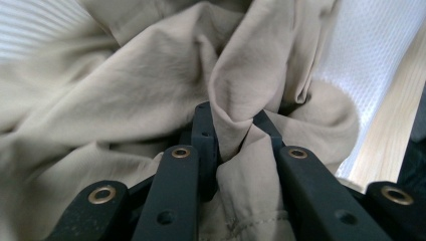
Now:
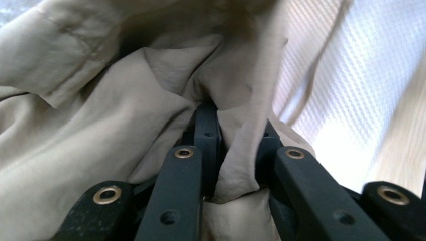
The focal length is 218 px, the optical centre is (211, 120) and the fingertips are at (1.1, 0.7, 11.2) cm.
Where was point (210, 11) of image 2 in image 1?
out of view
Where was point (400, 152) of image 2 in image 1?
[393, 106]
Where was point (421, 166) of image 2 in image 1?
[410, 118]
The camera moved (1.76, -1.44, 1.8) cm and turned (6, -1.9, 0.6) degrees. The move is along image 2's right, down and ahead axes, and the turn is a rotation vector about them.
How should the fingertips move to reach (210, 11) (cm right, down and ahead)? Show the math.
Same point in image 1: out of view, so can't triangulate
Depth by eye ~ 9.1 cm
Right of the camera = (x - centre x) * depth / focal length = (210 - 211) * 9.1 / 218 = 0.0 cm
Down from the camera = (y - centre y) * depth / focal length = (11 - 120) * 9.1 / 218 = -4.5 cm
From the fingertips = (right, down, depth) - fingertips = (0.0, -4.5, 9.1) - (1.1, 0.7, 11.2) = (-1.1, -5.2, -2.1) cm
Would the fingertips close on that exact spot? no
